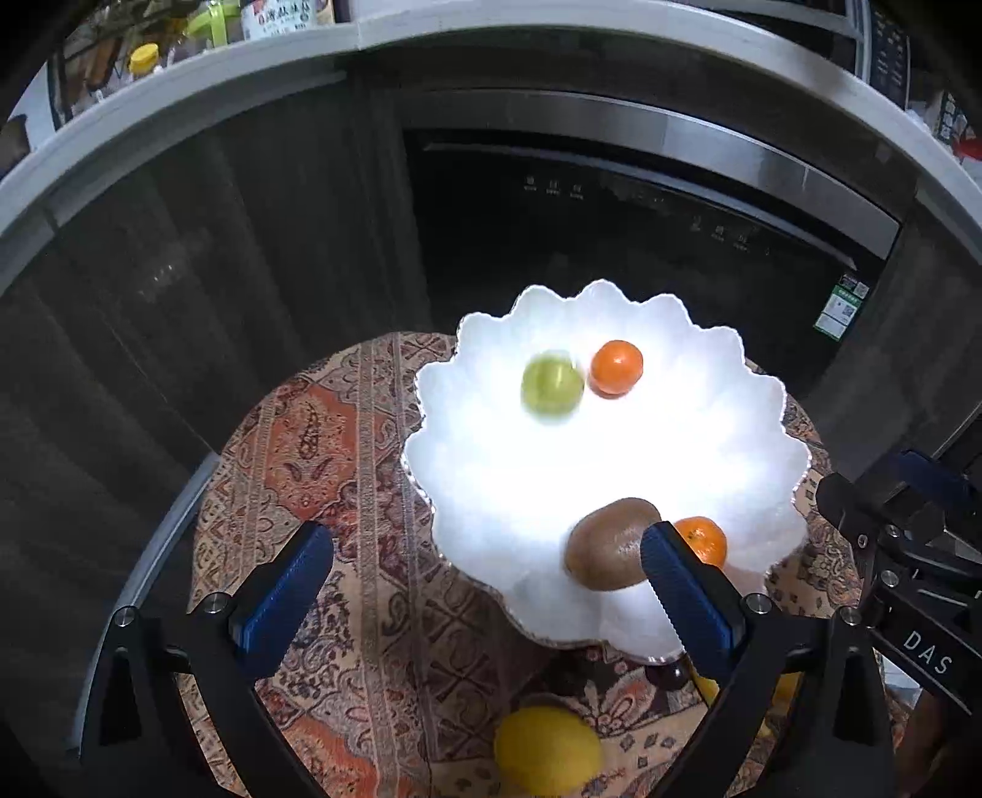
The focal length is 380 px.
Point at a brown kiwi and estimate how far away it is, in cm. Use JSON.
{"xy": [607, 543], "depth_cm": 19.7}
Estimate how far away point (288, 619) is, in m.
0.074
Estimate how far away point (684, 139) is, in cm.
25.4
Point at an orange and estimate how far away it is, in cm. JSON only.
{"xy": [617, 368], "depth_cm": 28.0}
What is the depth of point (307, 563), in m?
0.088
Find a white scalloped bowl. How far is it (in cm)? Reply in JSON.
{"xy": [614, 454], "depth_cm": 28.6}
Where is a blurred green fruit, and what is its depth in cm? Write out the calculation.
Pixel: (552, 387)
Edge pixels: (522, 381), (584, 391)
Size in the image = √((584 - 522)² + (391 - 381)²) = 63 px
Actual size ≈ 4.7 cm
Depth = focal length × actual size / size in the image = 380 × 4.7 / 63 = 28.3 cm
